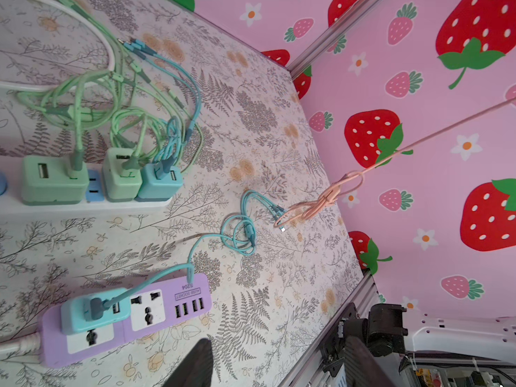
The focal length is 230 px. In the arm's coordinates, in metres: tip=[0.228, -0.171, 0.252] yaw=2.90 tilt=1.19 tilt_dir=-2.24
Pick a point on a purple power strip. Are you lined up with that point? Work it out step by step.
Purple power strip: at (158, 315)
Spot straight below the gripper: (112, 356)
Error right in the image: about 0.024 m
Error up in the image: about 0.037 m
Image right, in the arm's axes = (cos(yaw), sin(yaw)) = (cos(2.90), sin(2.90)) = (-0.971, 0.239)
Image up, in the arm's axes = (-sin(yaw), cos(yaw)) = (-0.239, -0.971)
Move = error right * image right + error up * image up = 0.024 * (-0.971, 0.239) + 0.037 * (-0.239, -0.971) = (-0.032, -0.030) m
Target = tip + move = (0.228, -0.171) + (-0.032, -0.030) = (0.196, -0.201) m
Length of the move = sqrt((-0.032)^2 + (-0.030)^2) = 0.044 m
Lined up (within 0.02 m)? 0.044 >= 0.02, so no
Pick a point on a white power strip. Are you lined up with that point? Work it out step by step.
White power strip: at (60, 208)
Spot straight below the gripper: (112, 356)
Error right in the image: about -0.089 m
Error up in the image: about 0.113 m
Image right, in the arm's axes = (cos(yaw), sin(yaw)) = (cos(2.90), sin(2.90)) = (-0.971, 0.239)
Image up, in the arm's axes = (-sin(yaw), cos(yaw)) = (-0.239, -0.971)
Move = error right * image right + error up * image up = -0.089 * (-0.971, 0.239) + 0.113 * (-0.239, -0.971) = (0.059, -0.131) m
Target = tip + move = (0.228, -0.171) + (0.059, -0.131) = (0.287, -0.302) m
Length of the move = sqrt(0.059^2 + (-0.131)^2) = 0.144 m
Lined up (within 0.02 m)? 0.144 >= 0.02, so no
